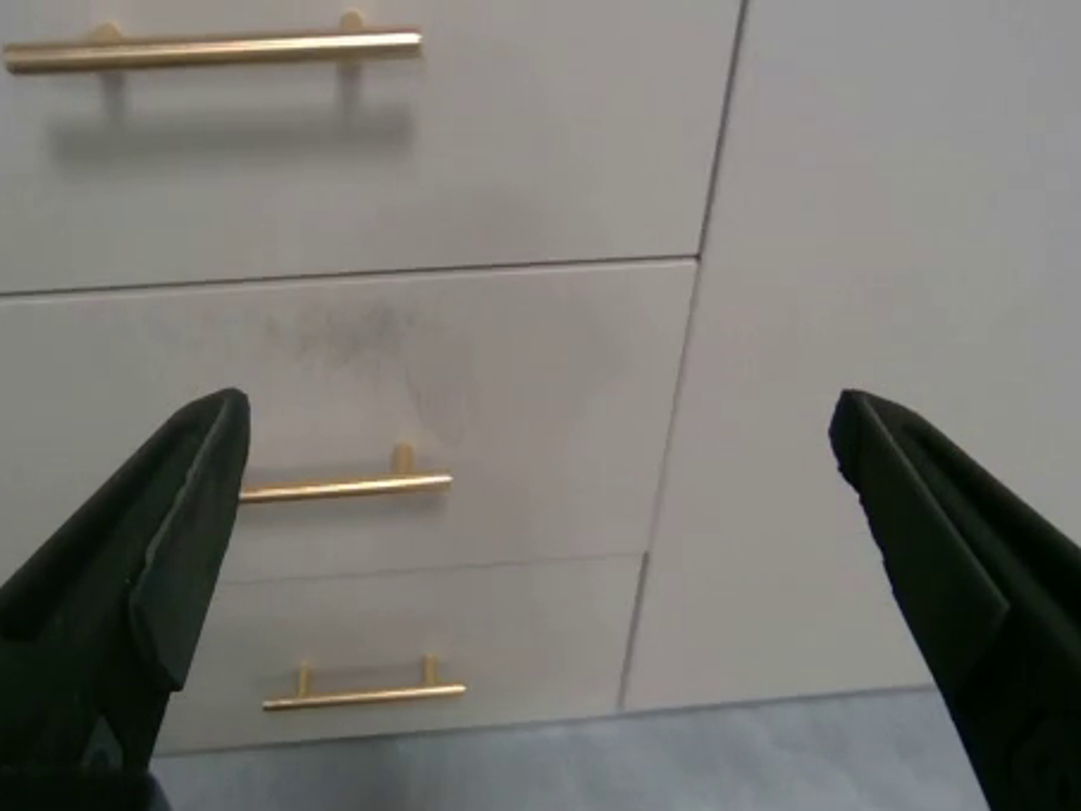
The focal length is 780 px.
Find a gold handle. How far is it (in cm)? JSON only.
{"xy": [106, 51], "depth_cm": 26.4}
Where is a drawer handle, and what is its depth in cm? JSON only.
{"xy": [430, 690], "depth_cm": 59.0}
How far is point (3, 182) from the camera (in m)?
0.313
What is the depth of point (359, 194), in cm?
33.5
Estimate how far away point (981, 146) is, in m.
0.346
